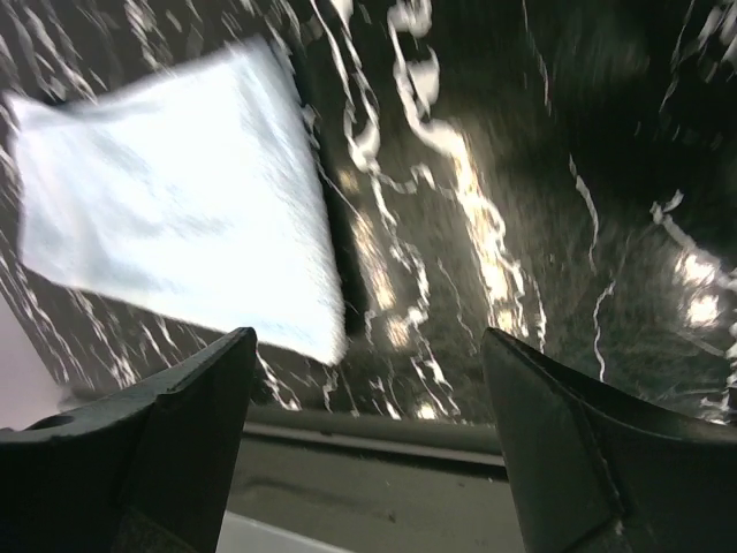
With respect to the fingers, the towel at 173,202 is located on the left.
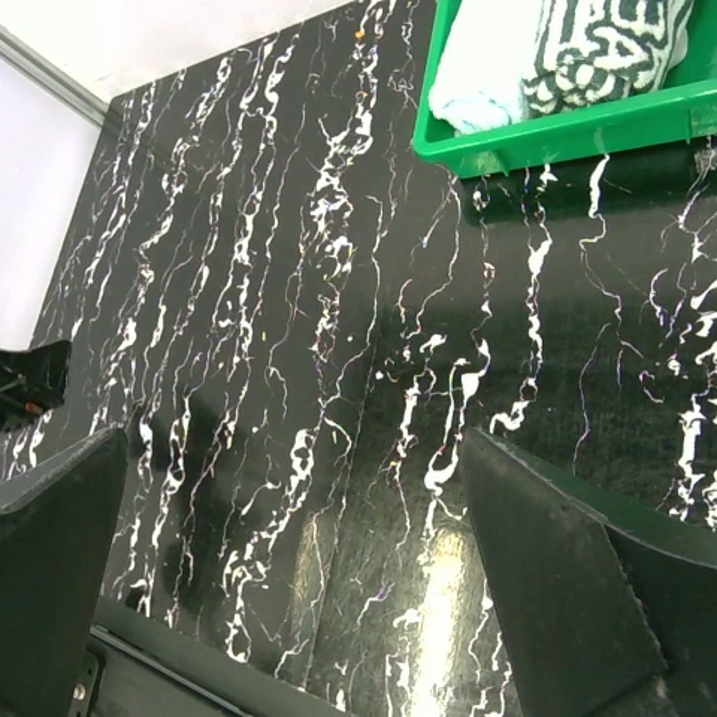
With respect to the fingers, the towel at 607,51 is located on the right.
